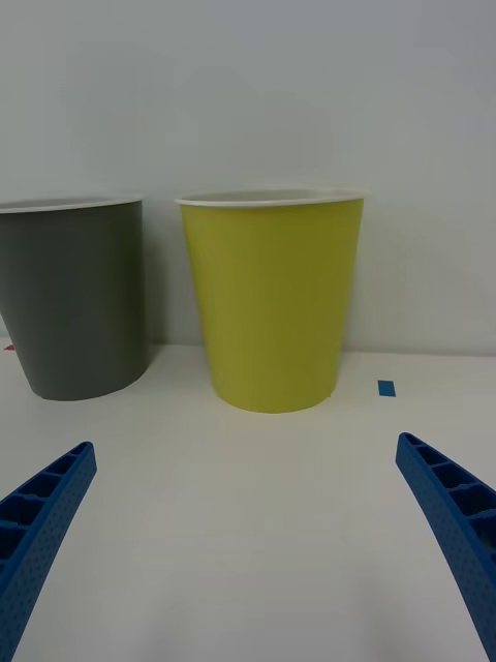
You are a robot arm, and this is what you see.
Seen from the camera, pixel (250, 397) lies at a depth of 46.0 centimetres.
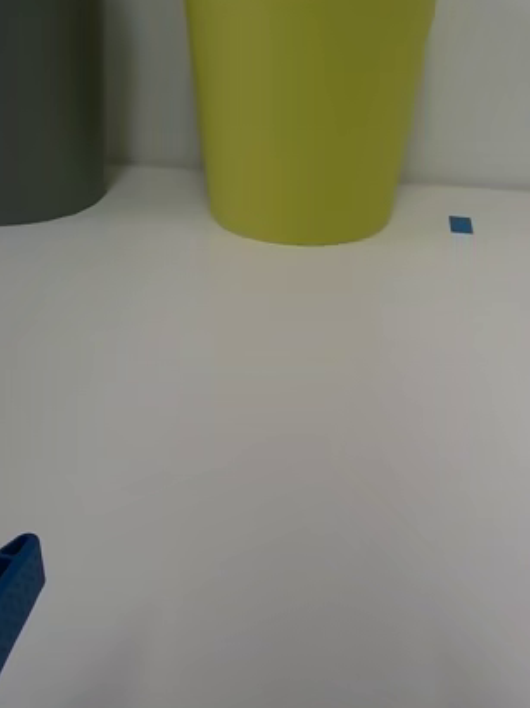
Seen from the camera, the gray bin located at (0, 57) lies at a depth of 49.1 centimetres.
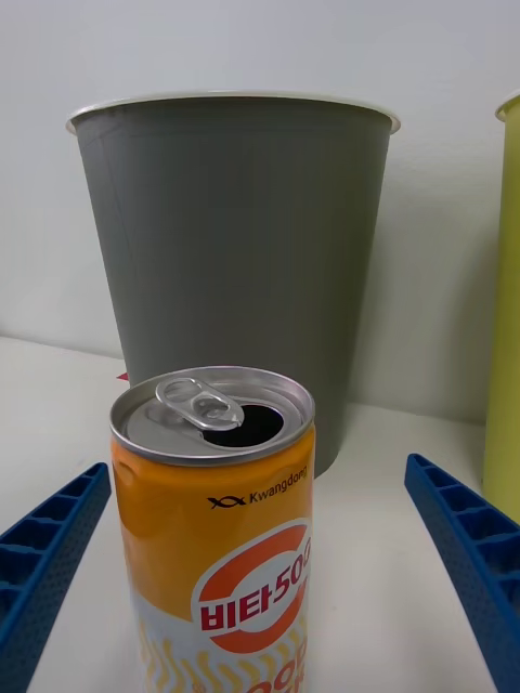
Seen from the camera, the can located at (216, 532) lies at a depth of 9.1 centimetres.
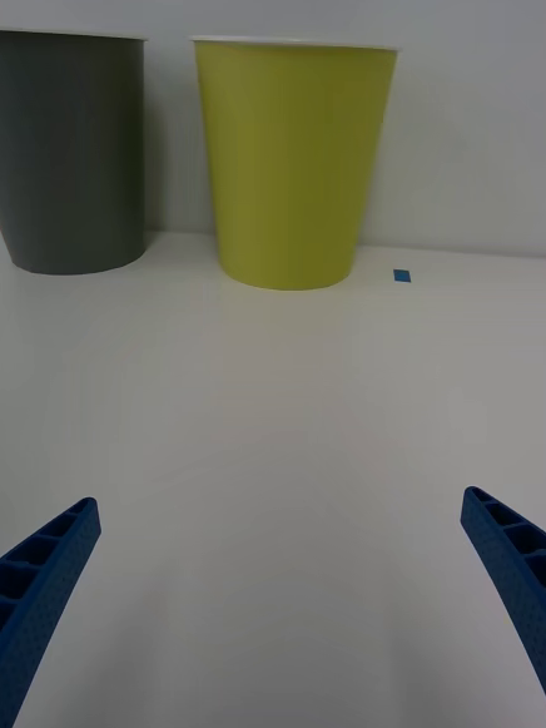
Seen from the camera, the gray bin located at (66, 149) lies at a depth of 48.5 centimetres.
